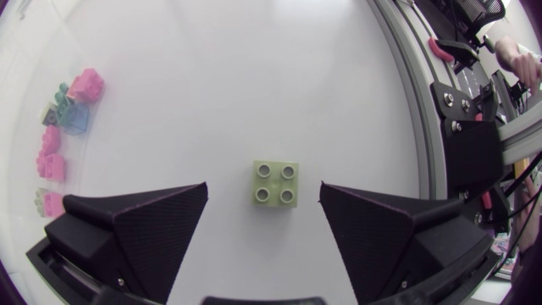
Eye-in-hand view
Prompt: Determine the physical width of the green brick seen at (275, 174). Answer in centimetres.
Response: About 3.0 cm, judging by the image.

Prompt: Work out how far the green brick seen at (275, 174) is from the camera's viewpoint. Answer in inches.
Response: It's about 5.0 in away.

